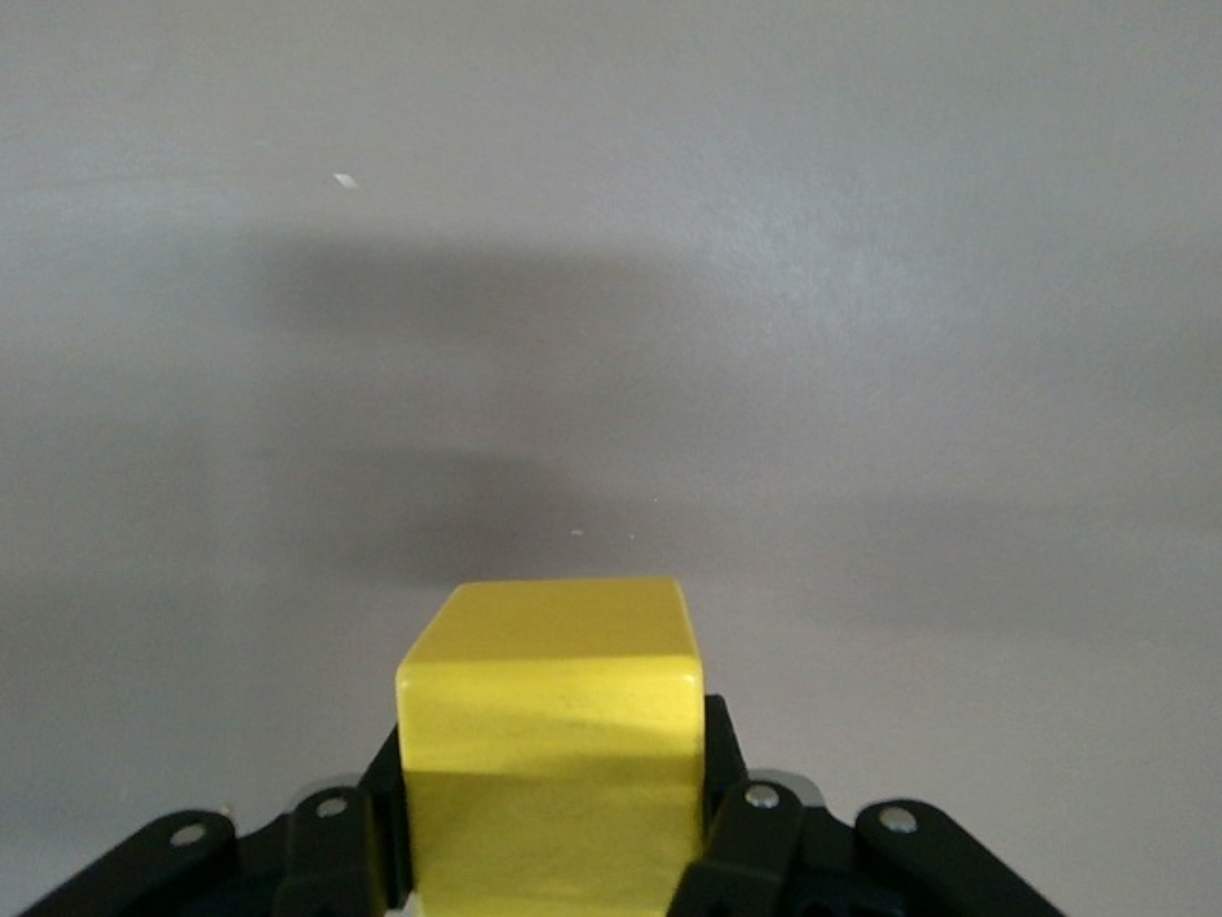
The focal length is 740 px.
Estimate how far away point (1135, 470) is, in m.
0.285
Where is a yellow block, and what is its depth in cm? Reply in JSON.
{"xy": [554, 696], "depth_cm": 11.9}
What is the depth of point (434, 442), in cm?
29.0
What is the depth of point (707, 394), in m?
0.283
